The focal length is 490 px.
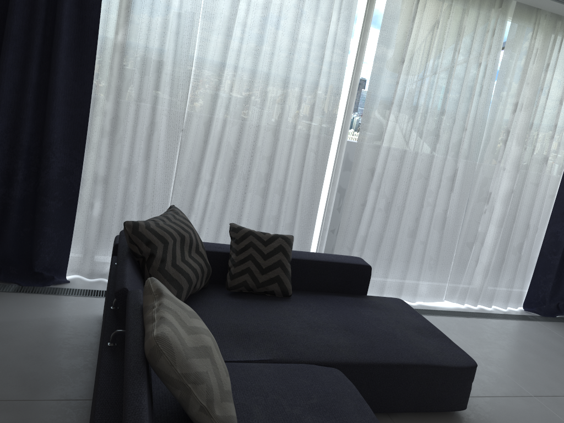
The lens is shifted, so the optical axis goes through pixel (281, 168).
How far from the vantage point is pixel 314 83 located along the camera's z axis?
3.52 m

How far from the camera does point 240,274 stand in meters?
2.75

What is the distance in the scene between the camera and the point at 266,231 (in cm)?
368

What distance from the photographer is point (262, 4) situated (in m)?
3.33

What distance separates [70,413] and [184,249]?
861 mm

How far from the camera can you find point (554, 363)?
344 cm

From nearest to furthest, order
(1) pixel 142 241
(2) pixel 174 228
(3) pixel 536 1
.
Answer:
(1) pixel 142 241 < (2) pixel 174 228 < (3) pixel 536 1

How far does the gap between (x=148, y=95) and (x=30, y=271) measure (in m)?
1.38

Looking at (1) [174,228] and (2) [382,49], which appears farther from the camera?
(2) [382,49]

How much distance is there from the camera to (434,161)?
395 centimetres

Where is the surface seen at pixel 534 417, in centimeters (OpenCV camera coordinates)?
(139, 138, 269)

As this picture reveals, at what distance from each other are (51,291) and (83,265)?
0.31 metres

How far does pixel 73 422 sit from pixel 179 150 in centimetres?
180

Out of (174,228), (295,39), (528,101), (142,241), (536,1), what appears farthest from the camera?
(528,101)

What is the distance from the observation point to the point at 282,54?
11.4 feet

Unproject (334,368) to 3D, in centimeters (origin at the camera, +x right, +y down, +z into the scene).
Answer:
(24, 93, 226)

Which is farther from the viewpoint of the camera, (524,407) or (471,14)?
(471,14)

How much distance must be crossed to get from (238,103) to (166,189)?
0.79 metres

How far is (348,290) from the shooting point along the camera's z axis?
3.19 m

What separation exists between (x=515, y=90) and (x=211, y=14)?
251 centimetres

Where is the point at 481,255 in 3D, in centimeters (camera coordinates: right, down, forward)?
(174, 76, 425)

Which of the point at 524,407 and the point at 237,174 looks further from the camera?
the point at 237,174

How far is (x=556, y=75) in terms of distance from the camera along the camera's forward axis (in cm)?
414
